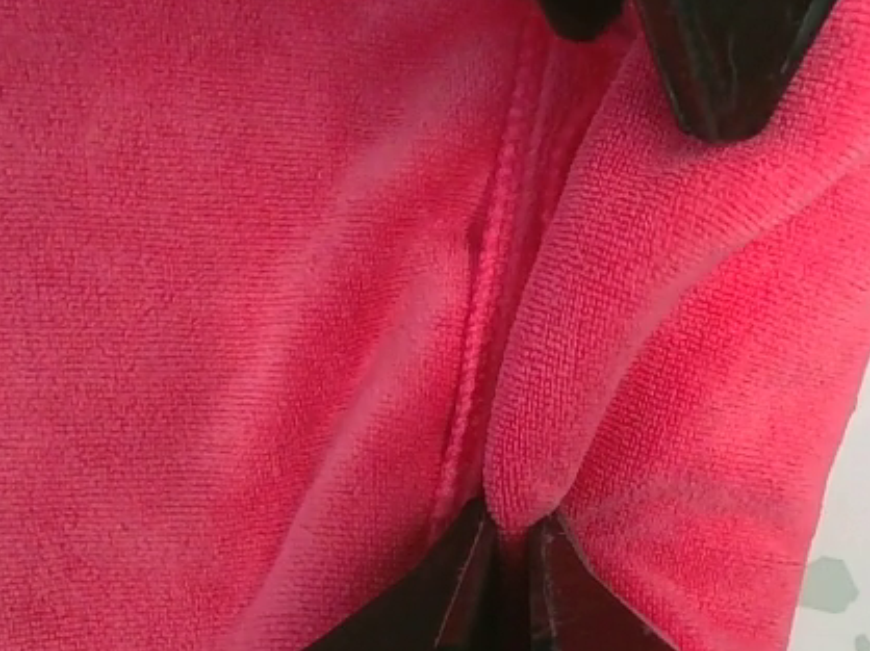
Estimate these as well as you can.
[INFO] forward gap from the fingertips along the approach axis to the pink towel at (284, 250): 33 mm.
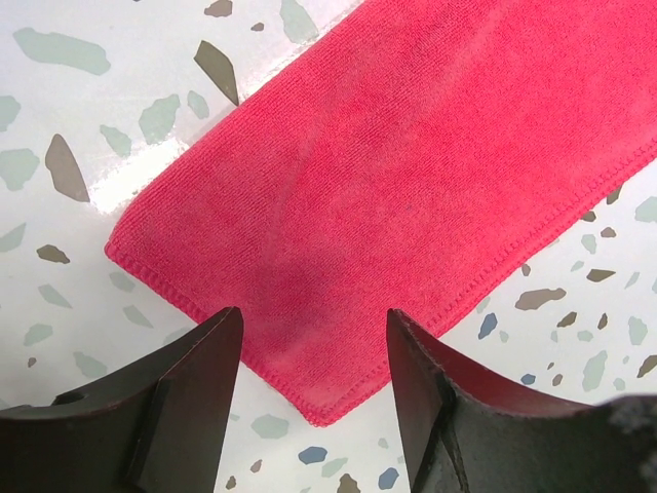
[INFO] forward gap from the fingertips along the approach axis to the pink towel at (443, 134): 82 mm.
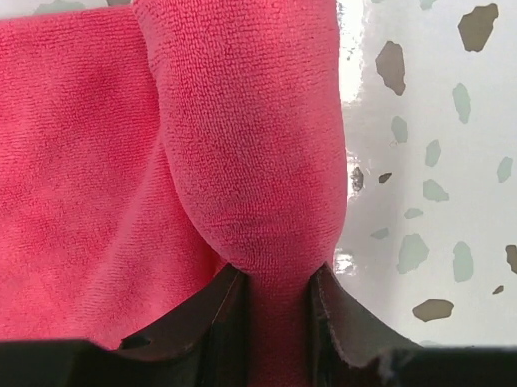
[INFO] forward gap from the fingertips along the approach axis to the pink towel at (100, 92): 39 mm.
